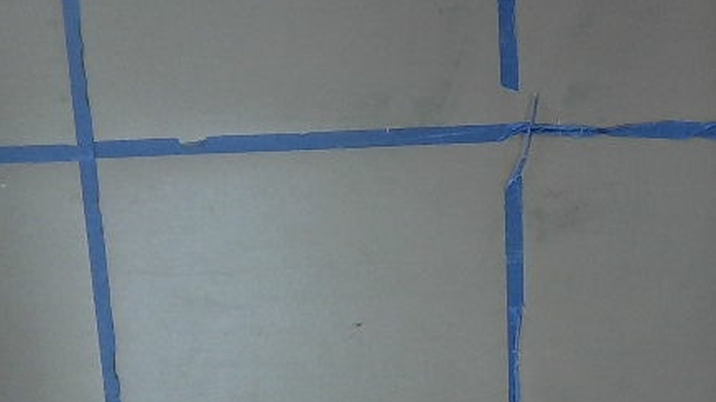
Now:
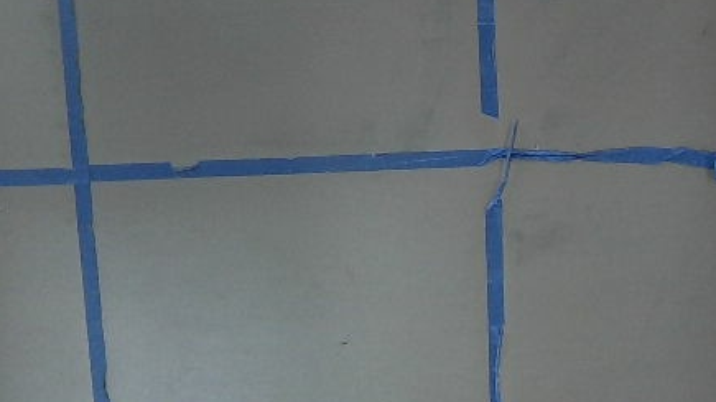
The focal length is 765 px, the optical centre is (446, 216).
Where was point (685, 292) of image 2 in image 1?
[712, 272]
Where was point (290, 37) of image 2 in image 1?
[300, 6]
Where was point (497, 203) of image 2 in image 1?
[517, 180]
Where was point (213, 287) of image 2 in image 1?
[223, 267]
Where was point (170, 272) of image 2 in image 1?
[179, 251]
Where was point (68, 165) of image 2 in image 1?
[72, 141]
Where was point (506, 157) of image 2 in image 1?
[526, 132]
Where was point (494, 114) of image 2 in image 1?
[514, 87]
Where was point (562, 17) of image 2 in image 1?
out of view
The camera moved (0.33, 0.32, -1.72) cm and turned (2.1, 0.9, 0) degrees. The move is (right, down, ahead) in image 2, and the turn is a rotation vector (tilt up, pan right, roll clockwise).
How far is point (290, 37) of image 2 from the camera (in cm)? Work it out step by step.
Match in image 1: (300, 6)
Lens distortion: small
With the camera's turn undone = (300, 6) rotated by (-2.1, -0.9, 0) degrees = (289, 35)
Disparity in y = 35 - 37 = -2 px, too small to triangulate
Depth by eye ~ 44.1 cm
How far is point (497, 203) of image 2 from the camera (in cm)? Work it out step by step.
Match in image 1: (517, 180)
Lens distortion: small
With the camera's turn undone = (517, 180) rotated by (-2.1, -0.9, 0) degrees = (505, 208)
Disparity in x = 505 - 497 = 8 px, too small to triangulate
Depth by eye ~ 45.2 cm
